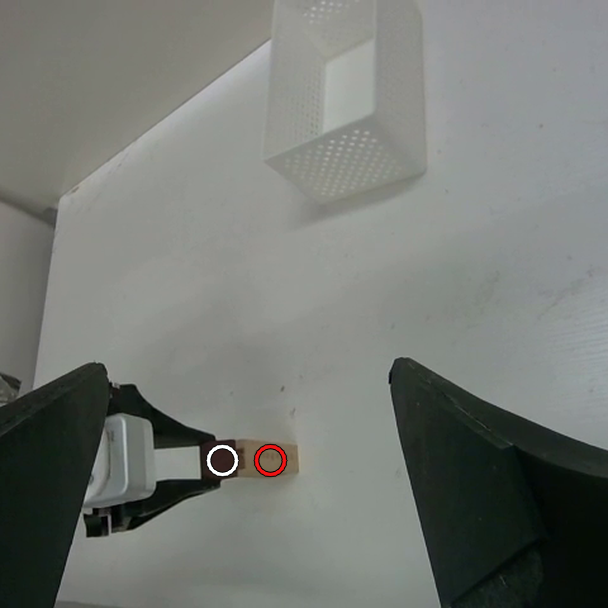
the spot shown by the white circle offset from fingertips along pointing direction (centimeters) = 8.3
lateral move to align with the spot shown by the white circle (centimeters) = 2.9 left
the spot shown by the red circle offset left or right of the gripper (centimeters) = 1.0 right
